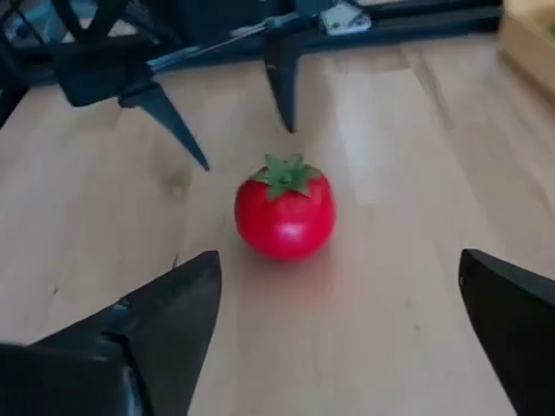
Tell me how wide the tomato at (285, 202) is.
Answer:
about 6.5 cm
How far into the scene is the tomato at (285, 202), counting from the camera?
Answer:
about 24.1 cm
